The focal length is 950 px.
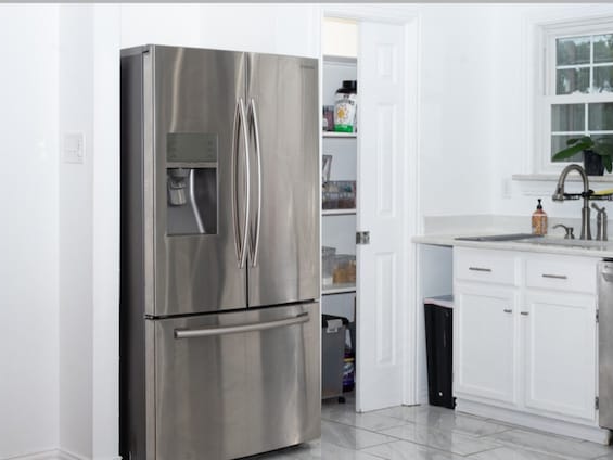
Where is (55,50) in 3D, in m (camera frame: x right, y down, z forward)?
(-1.06, -0.76, 4.03)

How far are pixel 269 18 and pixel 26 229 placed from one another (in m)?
1.53

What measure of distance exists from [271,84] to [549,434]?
2135mm

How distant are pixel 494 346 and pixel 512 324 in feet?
0.54

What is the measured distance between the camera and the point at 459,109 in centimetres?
535

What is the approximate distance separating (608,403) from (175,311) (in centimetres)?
200

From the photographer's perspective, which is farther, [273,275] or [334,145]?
[334,145]

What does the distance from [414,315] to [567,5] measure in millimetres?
1882

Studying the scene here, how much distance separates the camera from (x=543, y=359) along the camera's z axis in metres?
4.57

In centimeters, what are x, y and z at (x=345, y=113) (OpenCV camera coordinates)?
(21, -64, 521)

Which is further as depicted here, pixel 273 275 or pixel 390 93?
pixel 390 93

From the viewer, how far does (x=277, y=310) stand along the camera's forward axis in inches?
164

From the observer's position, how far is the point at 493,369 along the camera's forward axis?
480 centimetres

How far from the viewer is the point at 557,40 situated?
5.36 metres

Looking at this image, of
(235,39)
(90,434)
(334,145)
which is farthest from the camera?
(334,145)

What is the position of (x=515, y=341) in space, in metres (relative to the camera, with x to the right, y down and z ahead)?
(1.03, 0.55, 4.69)

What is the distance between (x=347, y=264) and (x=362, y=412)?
83 centimetres

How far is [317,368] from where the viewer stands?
433 cm

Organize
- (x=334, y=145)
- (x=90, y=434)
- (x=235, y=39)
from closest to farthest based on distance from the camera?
1. (x=90, y=434)
2. (x=235, y=39)
3. (x=334, y=145)

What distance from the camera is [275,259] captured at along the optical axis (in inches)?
163

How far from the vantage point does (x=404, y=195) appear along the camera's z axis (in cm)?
515

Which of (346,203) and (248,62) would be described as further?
(346,203)

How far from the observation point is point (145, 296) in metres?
3.84
